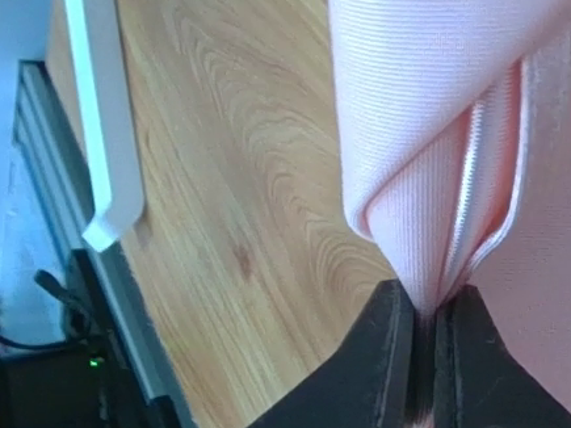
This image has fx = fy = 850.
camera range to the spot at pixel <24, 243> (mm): 780
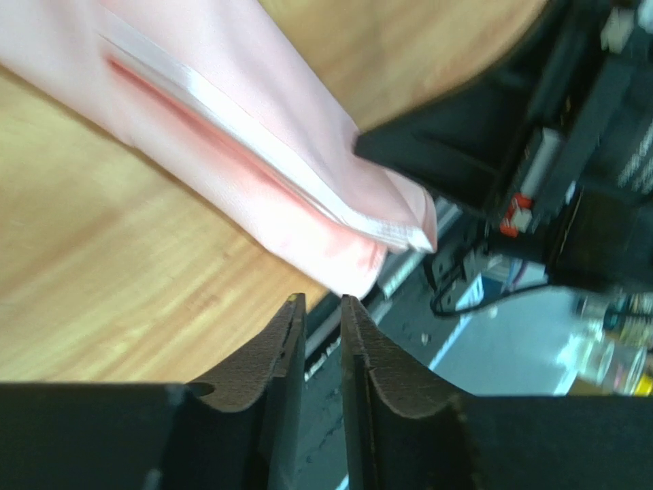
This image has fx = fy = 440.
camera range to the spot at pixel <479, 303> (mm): 442
